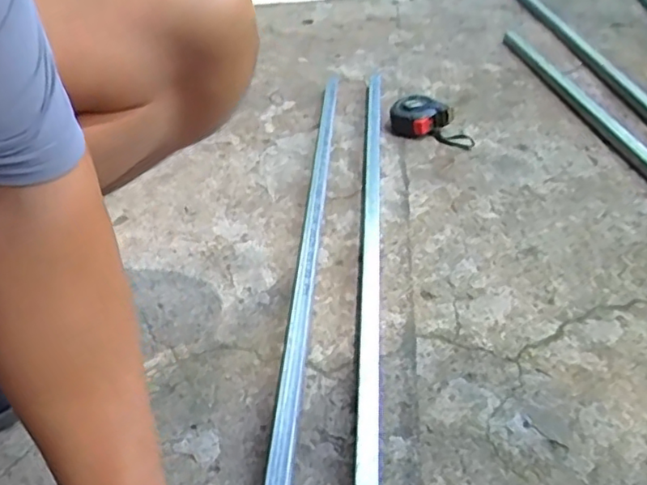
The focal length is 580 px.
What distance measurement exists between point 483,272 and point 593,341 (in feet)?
0.463

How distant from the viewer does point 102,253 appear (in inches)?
12.62

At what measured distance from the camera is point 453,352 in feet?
1.964

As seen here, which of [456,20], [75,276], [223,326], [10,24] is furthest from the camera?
[456,20]

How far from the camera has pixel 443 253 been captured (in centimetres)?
72.0

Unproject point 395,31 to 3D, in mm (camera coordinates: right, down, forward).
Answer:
(153, -450, 1243)

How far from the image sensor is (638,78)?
3.358ft

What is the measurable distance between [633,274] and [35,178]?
64.5cm

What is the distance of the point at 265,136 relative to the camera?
95.6 cm

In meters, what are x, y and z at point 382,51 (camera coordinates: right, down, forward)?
(0.116, -0.376, 1.148)

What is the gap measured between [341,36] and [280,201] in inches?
23.35

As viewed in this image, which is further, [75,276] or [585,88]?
[585,88]

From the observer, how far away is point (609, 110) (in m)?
0.941

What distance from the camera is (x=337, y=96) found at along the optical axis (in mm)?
1048

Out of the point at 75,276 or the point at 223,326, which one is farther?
the point at 223,326

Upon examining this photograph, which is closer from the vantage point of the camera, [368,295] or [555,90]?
[368,295]

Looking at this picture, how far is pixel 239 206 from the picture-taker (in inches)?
31.98

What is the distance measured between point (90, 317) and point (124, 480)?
0.336 ft

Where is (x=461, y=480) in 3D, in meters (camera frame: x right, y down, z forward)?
(0.118, 0.204, 0.495)

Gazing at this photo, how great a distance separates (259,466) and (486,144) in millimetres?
605

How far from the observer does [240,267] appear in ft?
2.341

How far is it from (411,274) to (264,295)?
0.177 metres

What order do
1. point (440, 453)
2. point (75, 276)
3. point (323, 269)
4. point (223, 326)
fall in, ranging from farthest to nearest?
1. point (323, 269)
2. point (223, 326)
3. point (440, 453)
4. point (75, 276)
